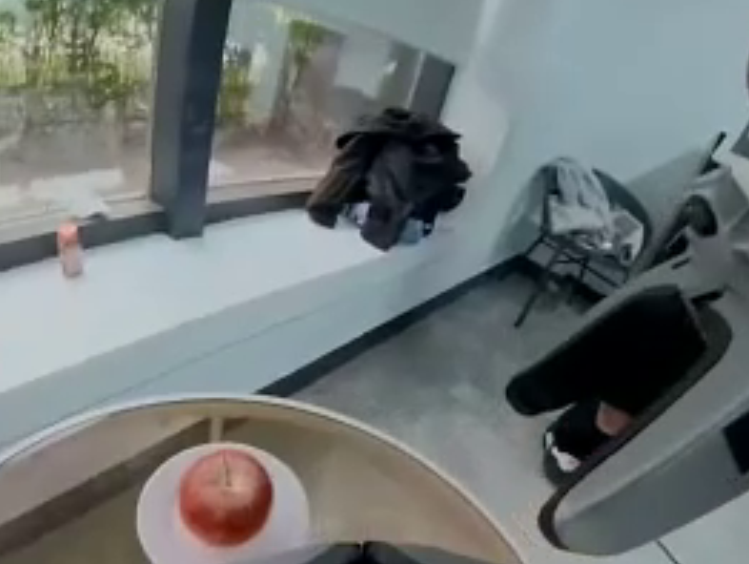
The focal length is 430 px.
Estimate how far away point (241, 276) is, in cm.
91.1
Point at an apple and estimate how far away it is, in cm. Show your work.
Pixel: (224, 496)
Edge pixels: (178, 498), (273, 498)
Size in the image = 273 - 178 = 95 px
True size ~ 8.2 cm
Depth = focal length * true size / size in the image = 430 * 8.2 / 95 = 37.1 cm
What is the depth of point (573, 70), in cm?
151.5
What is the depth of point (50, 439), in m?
0.403
